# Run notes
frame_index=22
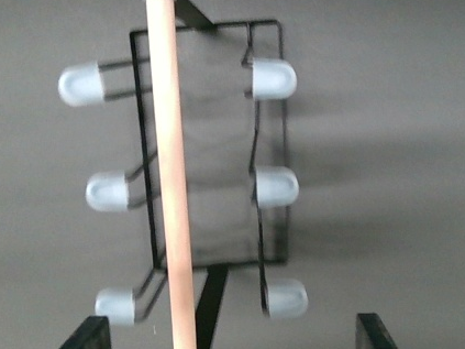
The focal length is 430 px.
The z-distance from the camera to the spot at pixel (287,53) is 38 centimetres.
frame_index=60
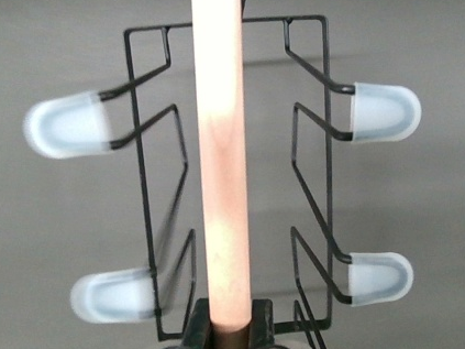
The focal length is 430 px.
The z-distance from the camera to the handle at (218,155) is 13 centimetres.
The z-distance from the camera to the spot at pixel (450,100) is 41 centimetres.
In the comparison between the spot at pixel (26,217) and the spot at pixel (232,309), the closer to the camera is the spot at pixel (232,309).
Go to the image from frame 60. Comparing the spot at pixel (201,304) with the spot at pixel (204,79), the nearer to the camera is the spot at pixel (204,79).
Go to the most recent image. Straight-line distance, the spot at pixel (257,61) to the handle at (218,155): 30 centimetres.
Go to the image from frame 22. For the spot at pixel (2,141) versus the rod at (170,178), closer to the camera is the rod at (170,178).
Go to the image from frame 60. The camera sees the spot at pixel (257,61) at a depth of 41 centimetres.
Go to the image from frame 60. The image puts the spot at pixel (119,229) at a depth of 44 centimetres.
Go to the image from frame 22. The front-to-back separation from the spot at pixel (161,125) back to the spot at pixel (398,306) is 20 centimetres.
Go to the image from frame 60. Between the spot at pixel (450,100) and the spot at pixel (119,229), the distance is 36 centimetres.
